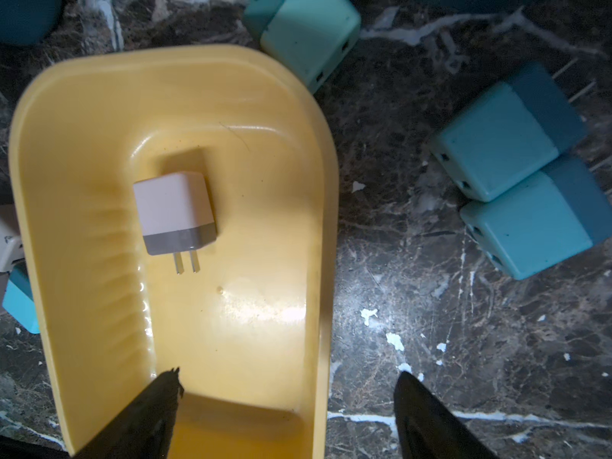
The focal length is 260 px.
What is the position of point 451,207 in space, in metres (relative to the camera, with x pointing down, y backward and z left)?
(-0.012, -0.159, -0.084)

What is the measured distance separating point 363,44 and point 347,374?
198 mm

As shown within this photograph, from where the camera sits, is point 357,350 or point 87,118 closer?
point 87,118

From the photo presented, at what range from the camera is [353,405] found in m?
0.19

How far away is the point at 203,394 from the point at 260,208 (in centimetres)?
15.4

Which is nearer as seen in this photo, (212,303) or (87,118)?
(87,118)

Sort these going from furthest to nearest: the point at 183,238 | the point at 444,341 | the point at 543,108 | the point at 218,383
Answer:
1. the point at 218,383
2. the point at 444,341
3. the point at 183,238
4. the point at 543,108

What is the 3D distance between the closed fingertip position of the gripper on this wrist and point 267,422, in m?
0.14

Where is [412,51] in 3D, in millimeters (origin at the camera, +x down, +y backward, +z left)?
(-90, -147, -57)

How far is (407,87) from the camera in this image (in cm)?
15.1

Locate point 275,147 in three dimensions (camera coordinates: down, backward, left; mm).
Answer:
(-48, -163, 20)

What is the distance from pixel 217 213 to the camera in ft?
0.57

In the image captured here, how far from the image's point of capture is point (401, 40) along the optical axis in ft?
0.48

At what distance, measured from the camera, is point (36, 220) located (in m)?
0.12

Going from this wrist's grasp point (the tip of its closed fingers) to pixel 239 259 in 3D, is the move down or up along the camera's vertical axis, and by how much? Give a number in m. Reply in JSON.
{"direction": "up", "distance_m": 0.032}

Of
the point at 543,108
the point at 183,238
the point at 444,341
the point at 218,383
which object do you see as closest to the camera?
the point at 543,108

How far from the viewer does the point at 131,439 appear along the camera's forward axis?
6.1 centimetres

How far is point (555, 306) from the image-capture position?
16.3 centimetres

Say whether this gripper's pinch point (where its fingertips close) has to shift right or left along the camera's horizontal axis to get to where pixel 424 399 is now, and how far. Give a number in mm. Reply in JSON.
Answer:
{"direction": "right", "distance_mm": 44}

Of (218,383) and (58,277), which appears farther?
(218,383)

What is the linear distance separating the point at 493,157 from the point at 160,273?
0.22 meters

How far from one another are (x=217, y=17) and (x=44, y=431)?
0.40 meters

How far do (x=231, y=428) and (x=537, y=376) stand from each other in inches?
8.38

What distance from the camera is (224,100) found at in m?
0.14

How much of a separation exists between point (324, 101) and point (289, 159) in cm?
3.7

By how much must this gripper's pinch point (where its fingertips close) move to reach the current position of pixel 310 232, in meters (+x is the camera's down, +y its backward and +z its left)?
(-0.050, -0.076, -0.010)

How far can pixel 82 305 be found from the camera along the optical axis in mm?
146
